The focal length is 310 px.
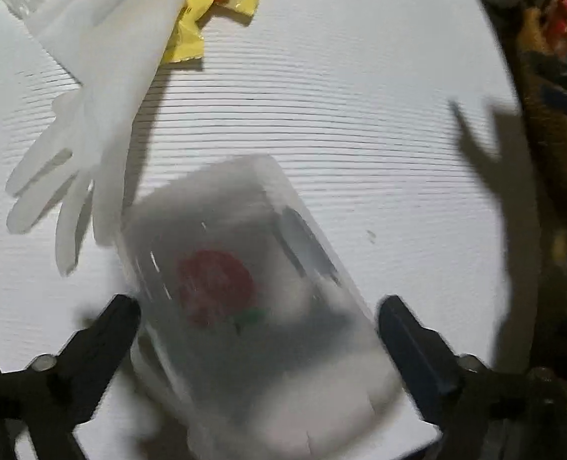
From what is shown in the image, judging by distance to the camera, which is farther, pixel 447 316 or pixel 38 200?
pixel 447 316

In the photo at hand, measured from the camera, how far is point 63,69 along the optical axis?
0.541 ft

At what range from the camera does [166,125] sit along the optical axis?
7.41 inches

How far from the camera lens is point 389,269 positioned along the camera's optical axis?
231mm

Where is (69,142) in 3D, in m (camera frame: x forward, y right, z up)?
(0.168, -0.146, 0.059)

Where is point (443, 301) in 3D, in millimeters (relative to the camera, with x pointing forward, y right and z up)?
(248, 146, -65)

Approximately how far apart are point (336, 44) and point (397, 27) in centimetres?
9.0

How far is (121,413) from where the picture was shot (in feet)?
0.556

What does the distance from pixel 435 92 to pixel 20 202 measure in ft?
1.209

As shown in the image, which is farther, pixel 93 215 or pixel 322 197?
pixel 322 197

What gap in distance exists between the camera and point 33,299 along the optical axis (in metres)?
0.157

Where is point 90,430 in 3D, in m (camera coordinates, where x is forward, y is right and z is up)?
(0.161, -0.139, -0.154)

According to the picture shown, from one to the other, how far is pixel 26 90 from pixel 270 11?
8.27 inches

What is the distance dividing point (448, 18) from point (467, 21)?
48 mm

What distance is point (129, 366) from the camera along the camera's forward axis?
0.175 m

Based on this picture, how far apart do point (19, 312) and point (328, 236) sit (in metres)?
0.232

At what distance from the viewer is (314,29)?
22.3 centimetres

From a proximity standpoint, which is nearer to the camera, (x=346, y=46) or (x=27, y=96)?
(x=27, y=96)

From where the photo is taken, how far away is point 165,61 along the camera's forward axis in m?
0.175

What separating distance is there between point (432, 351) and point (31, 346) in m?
0.238

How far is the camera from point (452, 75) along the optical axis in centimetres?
26.9
